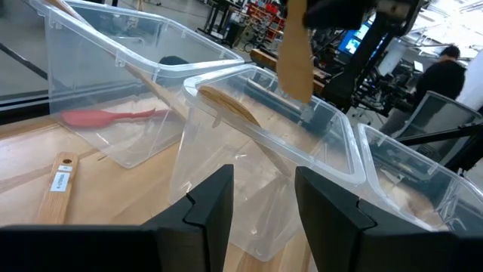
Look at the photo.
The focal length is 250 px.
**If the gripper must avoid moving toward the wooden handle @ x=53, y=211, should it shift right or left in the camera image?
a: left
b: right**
b

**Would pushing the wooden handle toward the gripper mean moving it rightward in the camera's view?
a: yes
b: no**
a

